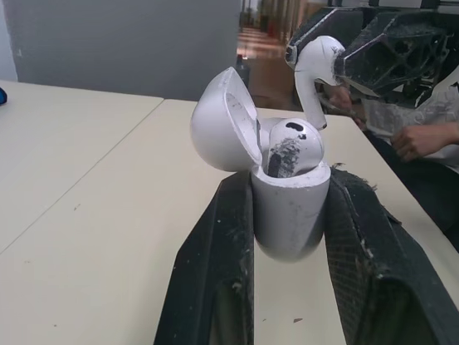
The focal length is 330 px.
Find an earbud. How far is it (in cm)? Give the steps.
Pixel: (296, 145)
Opposite edges: (269, 147), (323, 147)
Apparent span = 323 − 269 = 54 px
Physical span ≈ 1.4 cm
Distance from the camera = focal length × physical span / apparent span = 330 × 1.4 / 54 = 8.6 cm
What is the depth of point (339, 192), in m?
0.076
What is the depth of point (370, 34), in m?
0.108
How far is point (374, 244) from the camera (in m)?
0.063
